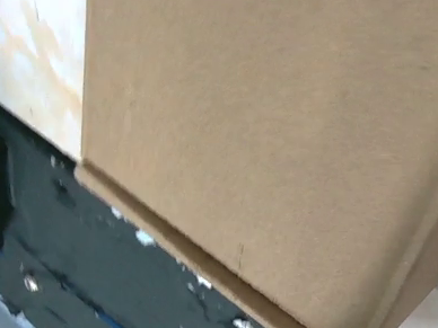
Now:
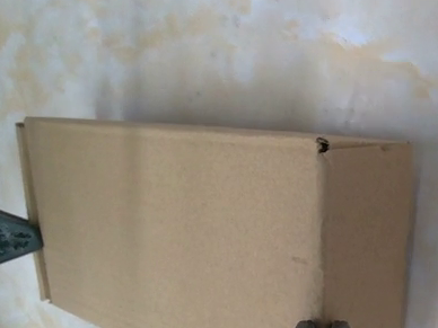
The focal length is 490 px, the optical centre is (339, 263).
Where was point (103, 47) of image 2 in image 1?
out of view
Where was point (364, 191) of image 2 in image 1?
out of view
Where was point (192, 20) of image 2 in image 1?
out of view
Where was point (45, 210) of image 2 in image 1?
out of view
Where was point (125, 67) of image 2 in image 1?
out of view
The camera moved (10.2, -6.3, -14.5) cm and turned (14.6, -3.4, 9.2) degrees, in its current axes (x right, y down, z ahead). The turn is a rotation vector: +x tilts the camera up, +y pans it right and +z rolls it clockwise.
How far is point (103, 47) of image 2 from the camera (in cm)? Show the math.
Match in image 1: out of view, so can't triangulate
Depth by eye ≈ 26.3 cm
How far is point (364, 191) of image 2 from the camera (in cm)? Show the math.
Match in image 1: out of view, so can't triangulate
Depth by eye ≈ 15.3 cm
